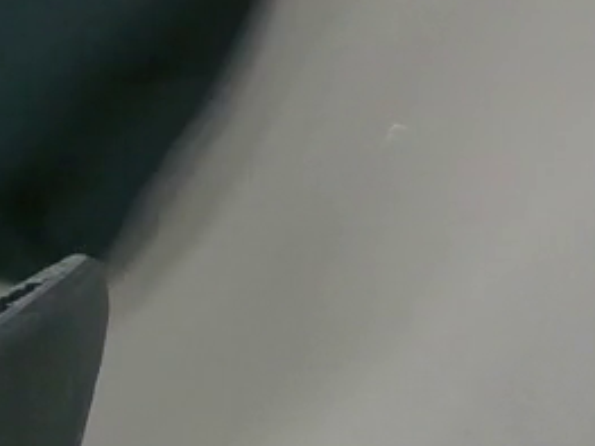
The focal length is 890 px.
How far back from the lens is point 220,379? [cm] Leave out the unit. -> 35.0
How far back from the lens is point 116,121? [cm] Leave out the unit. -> 34.1
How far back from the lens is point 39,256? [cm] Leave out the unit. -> 34.3
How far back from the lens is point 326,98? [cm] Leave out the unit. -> 36.9
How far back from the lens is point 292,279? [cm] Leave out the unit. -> 35.7
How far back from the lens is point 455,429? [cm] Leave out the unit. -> 35.6
